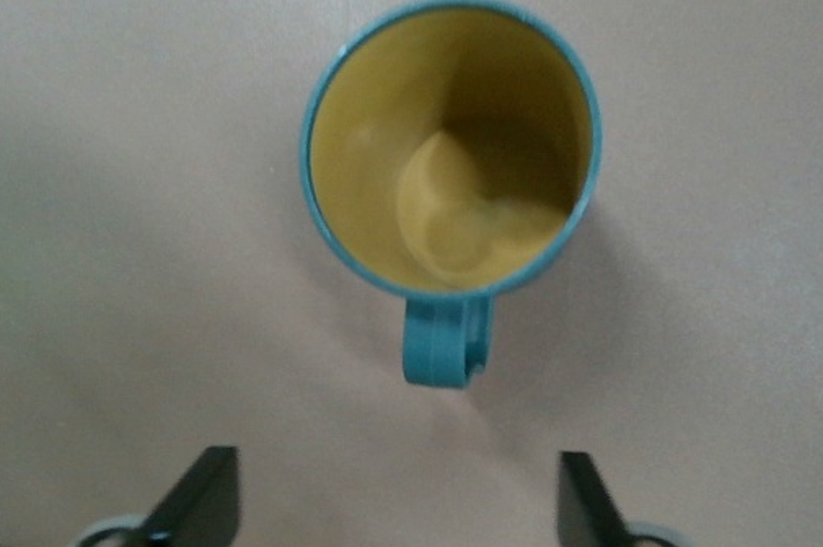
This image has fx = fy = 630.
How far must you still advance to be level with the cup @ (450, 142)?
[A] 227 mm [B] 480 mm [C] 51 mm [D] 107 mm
D
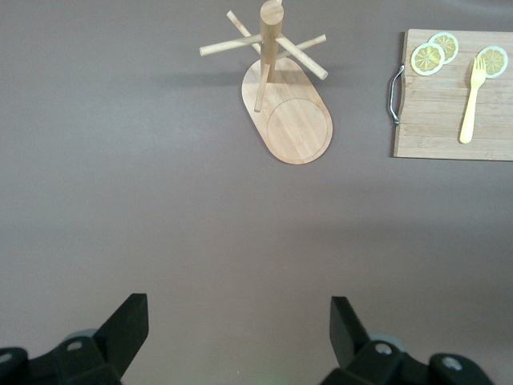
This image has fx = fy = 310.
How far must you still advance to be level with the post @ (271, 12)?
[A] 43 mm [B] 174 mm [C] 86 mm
B
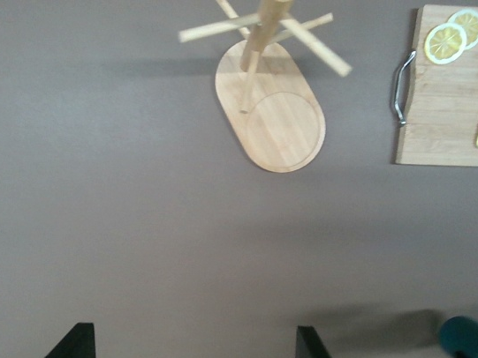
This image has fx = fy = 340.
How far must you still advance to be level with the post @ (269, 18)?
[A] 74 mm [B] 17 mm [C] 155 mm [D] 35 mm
C
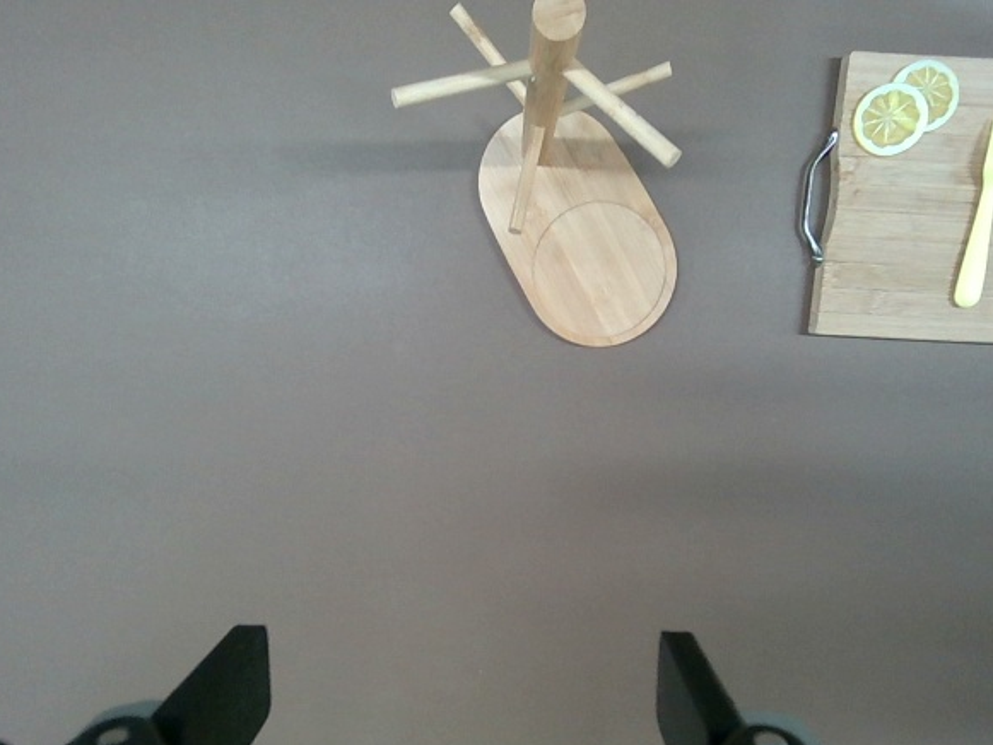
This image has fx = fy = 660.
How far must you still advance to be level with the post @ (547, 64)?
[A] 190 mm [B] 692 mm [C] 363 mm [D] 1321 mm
A
